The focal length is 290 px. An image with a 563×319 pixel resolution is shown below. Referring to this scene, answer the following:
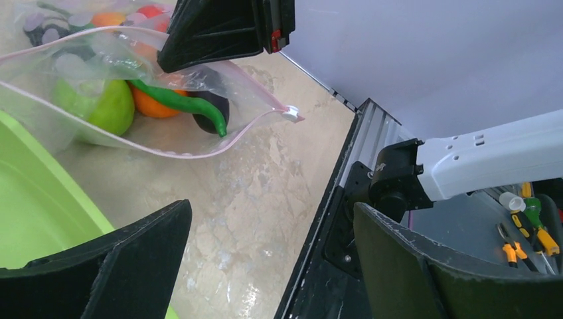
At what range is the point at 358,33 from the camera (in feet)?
1.846

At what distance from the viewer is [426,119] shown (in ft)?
2.058

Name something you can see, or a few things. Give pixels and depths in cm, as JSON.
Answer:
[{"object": "bean", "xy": [192, 106], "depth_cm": 29.1}]

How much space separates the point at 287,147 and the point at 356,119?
0.689 feet

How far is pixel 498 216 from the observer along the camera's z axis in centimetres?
65.4

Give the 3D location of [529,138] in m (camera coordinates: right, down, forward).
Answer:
(0.236, -0.021, 0.274)

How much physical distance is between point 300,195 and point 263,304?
0.533ft

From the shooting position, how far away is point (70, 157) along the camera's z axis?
0.316m

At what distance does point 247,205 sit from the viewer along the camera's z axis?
0.389 metres

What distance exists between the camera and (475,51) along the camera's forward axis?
0.503 meters

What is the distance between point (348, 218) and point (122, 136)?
33.3 cm

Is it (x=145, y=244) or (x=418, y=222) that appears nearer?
(x=145, y=244)

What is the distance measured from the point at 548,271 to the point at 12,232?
927mm

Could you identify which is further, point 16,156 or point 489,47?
point 489,47

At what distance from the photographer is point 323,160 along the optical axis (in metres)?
0.499

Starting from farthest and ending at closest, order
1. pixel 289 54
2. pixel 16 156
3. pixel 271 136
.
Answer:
pixel 289 54 > pixel 271 136 > pixel 16 156

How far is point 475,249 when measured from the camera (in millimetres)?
556

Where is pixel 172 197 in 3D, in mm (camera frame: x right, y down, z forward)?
(-137, 44, 347)
